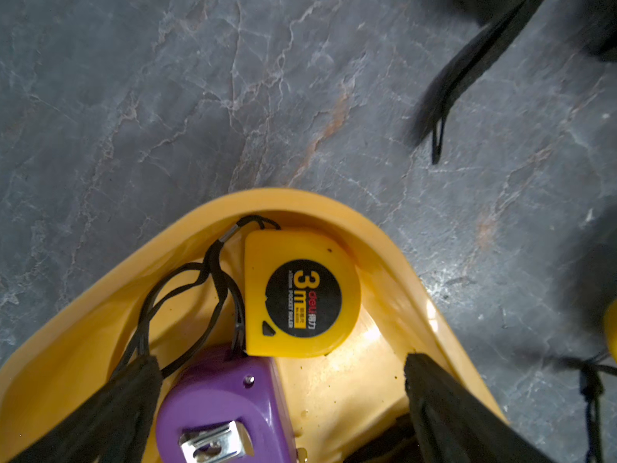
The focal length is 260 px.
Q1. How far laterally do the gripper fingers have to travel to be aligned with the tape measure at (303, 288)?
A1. right: 1.3 cm

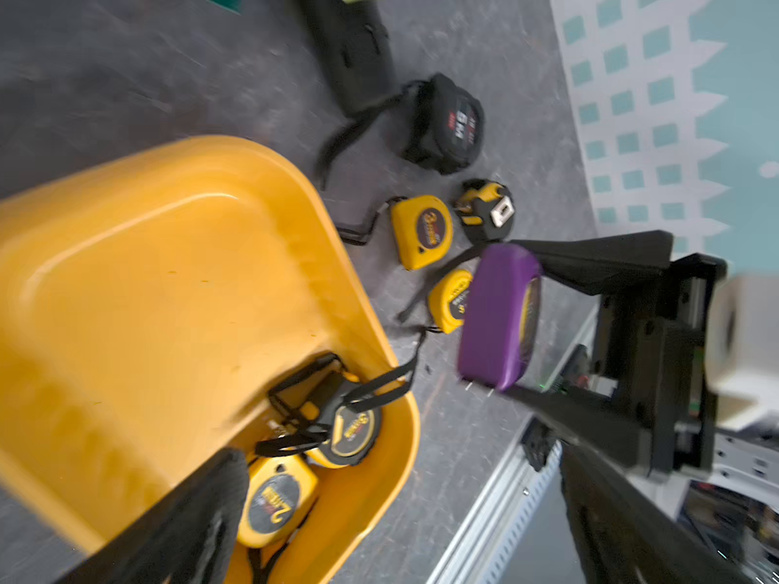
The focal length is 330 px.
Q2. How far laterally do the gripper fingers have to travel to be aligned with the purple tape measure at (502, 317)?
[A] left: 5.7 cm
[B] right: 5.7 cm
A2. B

